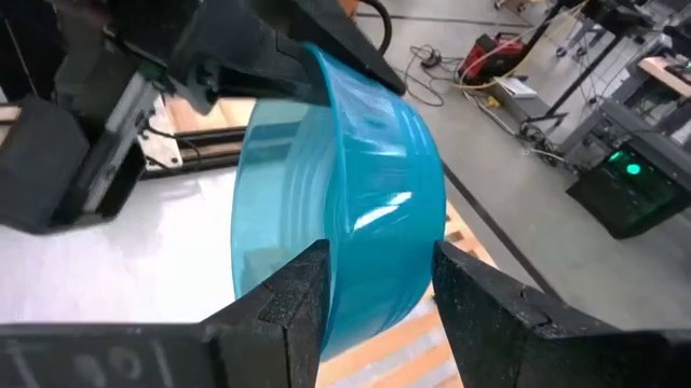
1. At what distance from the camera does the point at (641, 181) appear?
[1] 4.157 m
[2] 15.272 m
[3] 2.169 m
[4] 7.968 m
3
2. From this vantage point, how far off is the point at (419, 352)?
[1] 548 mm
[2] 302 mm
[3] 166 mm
2
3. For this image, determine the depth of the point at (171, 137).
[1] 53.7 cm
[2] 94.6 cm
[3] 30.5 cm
1
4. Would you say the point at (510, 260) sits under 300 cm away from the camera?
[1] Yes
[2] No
1
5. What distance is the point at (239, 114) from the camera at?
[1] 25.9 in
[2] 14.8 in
1
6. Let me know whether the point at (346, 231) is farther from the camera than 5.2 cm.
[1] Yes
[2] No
1
